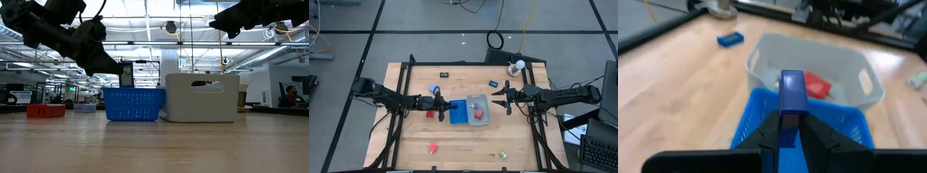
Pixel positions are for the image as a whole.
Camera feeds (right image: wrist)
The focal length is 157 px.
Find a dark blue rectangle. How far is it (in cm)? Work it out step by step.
Position in the image: (791, 98)
Edge pixels: (780, 108), (807, 108)
Span in pixels = 807 - 780 = 27 px
Physical span ~ 1.7 cm
Depth = focal length * physical span / span in pixels = 157 * 1.7 / 27 = 9.9 cm
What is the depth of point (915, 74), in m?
0.370
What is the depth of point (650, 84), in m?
0.271
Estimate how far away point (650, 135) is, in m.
0.206
